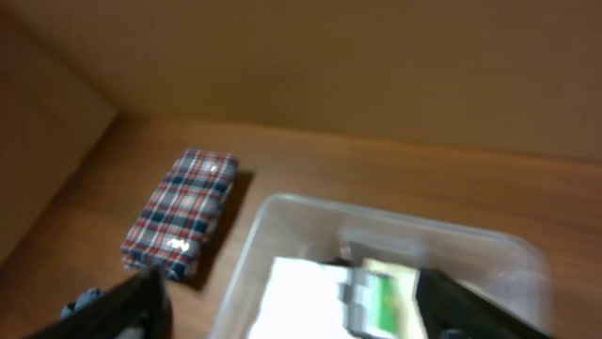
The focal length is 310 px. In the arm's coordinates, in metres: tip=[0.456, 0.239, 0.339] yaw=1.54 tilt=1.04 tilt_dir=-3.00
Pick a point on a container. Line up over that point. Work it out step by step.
Container: pixel (306, 227)
Going straight down, the gripper lands: below the image
Gap right in the image ≈ -0.070 m
Gap up in the image ≈ 0.139 m
Image right, in the arm's axes = (cos(yaw), sin(yaw)) = (cos(1.54), sin(1.54)) = (0.031, 1.000)
Image up, in the arm's axes = (-sin(yaw), cos(yaw)) = (-1.000, 0.031)
Move = gap right · image right + gap up · image up = -0.070 · (0.031, 1.000) + 0.139 · (-1.000, 0.031) = (-0.141, -0.066) m
Goal = tip + move = (0.456, 0.239) + (-0.141, -0.066) = (0.315, 0.173) m
Length of the move = √((-0.141)² + (-0.066)²) = 0.156 m
Lined up before the move (within 0.02 m)? 0.156 ≥ 0.02, so no
